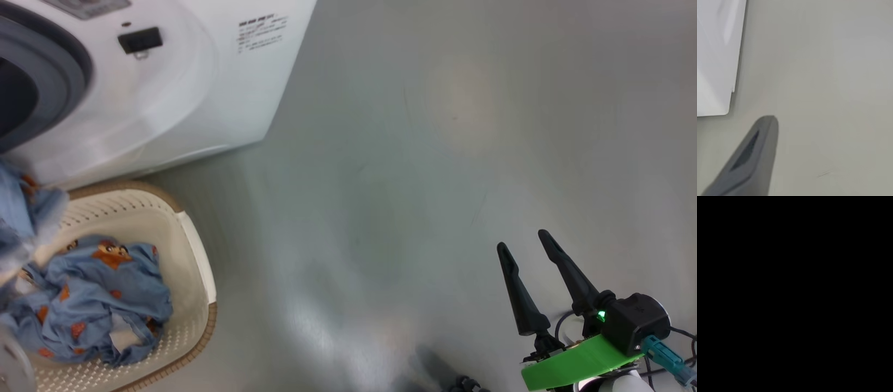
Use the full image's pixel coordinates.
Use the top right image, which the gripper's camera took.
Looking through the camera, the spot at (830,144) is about 42.5 cm away.
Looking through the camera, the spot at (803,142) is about 43.3 cm away.
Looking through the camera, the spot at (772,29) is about 54.5 cm away.
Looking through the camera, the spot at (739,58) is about 52.6 cm away.
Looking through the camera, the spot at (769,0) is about 58.0 cm away.
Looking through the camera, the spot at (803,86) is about 47.8 cm away.
